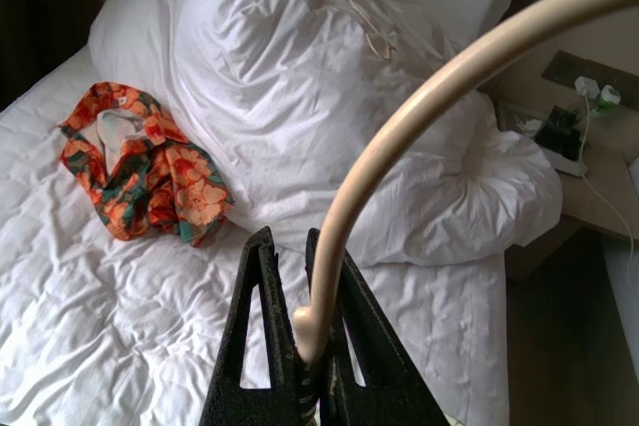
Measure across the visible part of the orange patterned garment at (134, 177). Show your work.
Physical size ~ 22.5 cm
Edge pixels: (97, 212), (182, 133)
Apparent size = sqrt((182 - 97)**2 + (212 - 133)**2) = 116 px
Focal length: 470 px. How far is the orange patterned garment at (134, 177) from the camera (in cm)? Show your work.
Distance = focal length * physical size / apparent size = 470 * 22.5 / 116 = 91.2 cm
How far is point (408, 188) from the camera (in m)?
0.856
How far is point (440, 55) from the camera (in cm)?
107.4
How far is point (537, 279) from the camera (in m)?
1.849
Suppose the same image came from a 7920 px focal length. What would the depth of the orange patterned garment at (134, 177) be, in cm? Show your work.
Distance = focal length * physical size / apparent size = 7920 * 22.5 / 116 = 1536.2 cm
